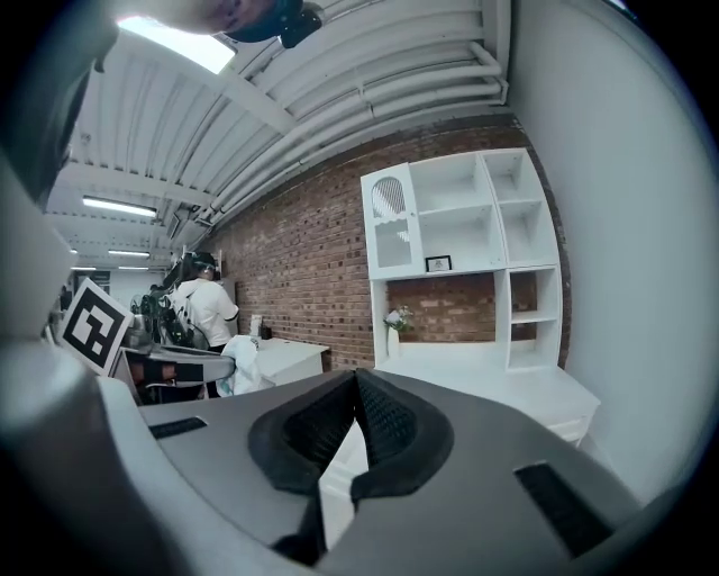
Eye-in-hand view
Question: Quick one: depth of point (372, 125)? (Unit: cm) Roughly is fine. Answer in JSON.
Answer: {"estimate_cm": 107}

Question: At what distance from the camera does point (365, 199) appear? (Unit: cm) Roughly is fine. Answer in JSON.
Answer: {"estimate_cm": 93}

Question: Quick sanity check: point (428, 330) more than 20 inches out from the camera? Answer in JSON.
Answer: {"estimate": true}

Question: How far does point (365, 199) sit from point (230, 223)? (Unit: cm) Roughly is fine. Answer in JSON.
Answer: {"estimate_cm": 252}

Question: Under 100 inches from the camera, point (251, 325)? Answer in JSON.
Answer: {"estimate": true}

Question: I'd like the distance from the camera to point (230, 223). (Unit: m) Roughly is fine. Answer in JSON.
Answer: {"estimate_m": 2.26}

